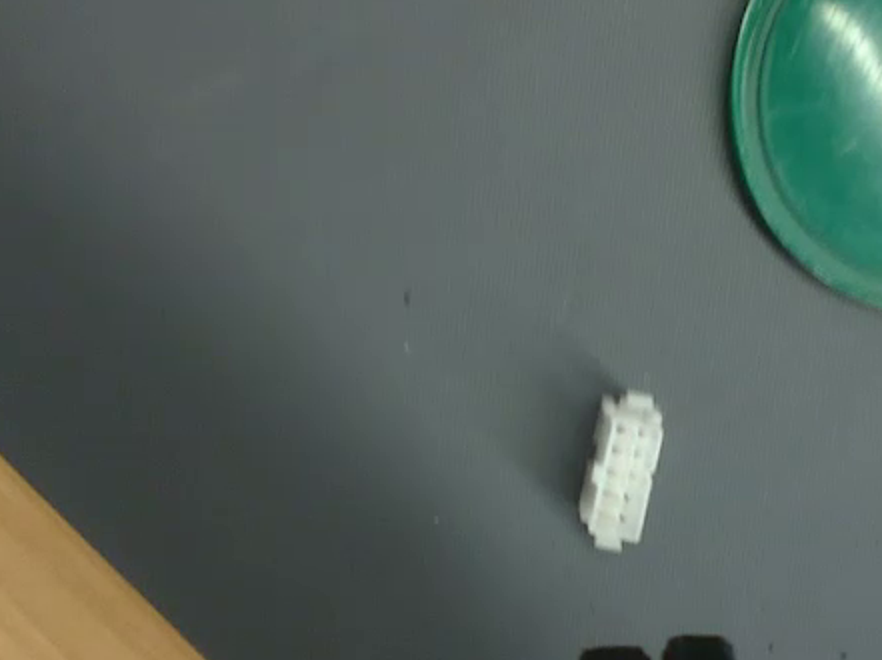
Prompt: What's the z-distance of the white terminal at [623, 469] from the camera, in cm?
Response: 22.9 cm.

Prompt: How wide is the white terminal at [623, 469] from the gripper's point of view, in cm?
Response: 1.3 cm

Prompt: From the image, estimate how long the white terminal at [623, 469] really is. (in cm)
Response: Probably 3.1 cm.

